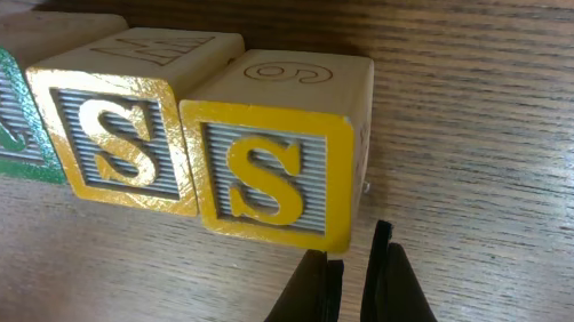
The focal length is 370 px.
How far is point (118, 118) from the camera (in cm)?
6.9
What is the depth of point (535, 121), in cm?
8.3
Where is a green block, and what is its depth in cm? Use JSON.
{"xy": [8, 142], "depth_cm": 7.6}
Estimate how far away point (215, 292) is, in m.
0.138
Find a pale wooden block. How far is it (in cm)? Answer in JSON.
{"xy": [278, 115], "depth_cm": 6.1}
